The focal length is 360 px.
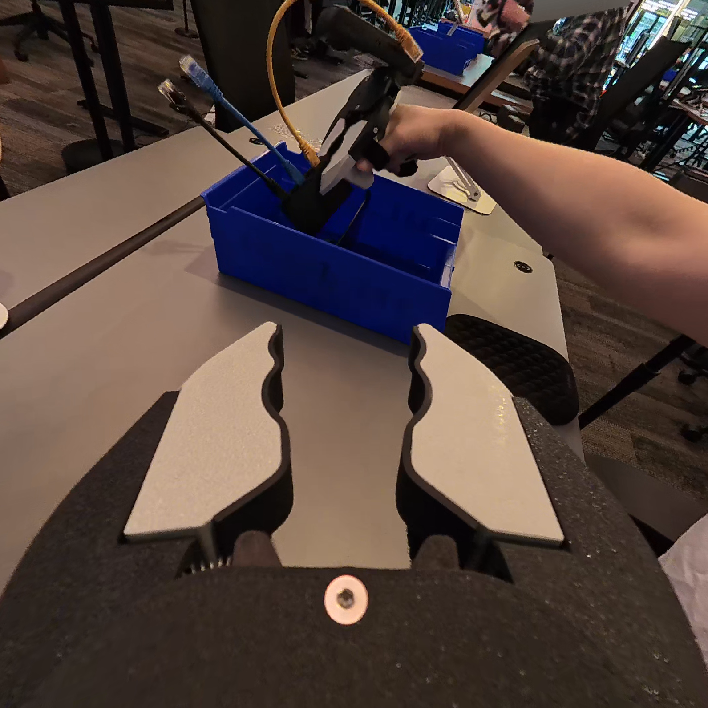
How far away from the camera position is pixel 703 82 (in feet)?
12.931

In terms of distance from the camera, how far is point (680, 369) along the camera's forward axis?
73.19 inches

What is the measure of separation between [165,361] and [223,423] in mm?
307

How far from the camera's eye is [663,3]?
4.585 metres

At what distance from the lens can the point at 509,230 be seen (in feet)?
2.648

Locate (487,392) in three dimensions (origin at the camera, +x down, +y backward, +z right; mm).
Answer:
(10, -95, 35)

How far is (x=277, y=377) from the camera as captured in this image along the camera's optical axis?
0.100 metres

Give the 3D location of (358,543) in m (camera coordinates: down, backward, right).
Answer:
(0.149, -0.284, 0.003)

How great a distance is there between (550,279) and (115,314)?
66.8cm

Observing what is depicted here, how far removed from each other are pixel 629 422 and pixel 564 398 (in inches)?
56.56

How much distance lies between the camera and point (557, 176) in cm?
36.0

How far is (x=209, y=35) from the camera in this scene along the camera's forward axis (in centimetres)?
91.1

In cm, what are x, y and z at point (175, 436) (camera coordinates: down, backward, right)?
(1.8, -7.9, -4.0)

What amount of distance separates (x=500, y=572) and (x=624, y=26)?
2.342m

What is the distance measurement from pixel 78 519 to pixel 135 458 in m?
0.014

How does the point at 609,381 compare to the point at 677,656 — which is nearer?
the point at 677,656

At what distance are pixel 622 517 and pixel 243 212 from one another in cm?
38.4

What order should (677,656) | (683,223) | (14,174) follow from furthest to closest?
(14,174) → (683,223) → (677,656)

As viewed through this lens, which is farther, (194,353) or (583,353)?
(583,353)

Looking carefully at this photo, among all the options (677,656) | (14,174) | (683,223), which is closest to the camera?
(677,656)

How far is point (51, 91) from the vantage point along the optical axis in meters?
2.196

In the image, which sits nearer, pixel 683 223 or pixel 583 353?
pixel 683 223

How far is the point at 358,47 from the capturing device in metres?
0.370
